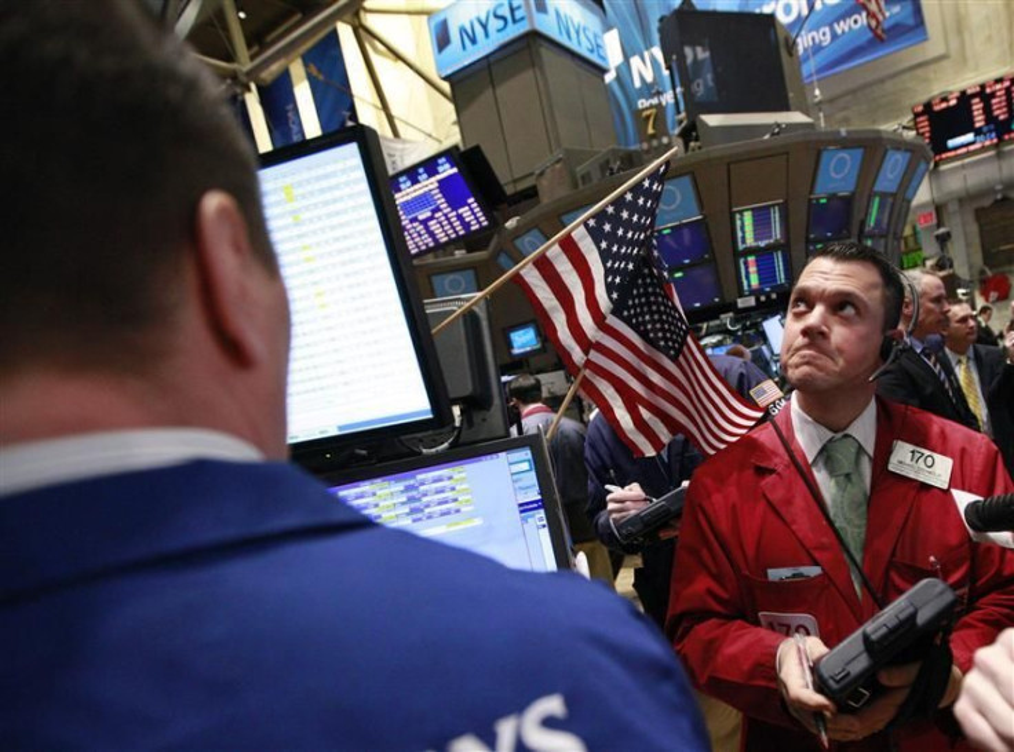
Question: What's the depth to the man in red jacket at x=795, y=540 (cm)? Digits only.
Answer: 130.6

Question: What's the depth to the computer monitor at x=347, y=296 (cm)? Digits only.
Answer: 114.1

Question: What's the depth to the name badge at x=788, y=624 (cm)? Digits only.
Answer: 129.9

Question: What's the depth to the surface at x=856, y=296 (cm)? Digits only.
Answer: 143.1

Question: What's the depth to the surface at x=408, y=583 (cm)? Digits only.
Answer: 58.2

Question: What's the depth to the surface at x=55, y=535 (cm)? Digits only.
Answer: 55.2

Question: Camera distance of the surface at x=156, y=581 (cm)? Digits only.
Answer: 55.7

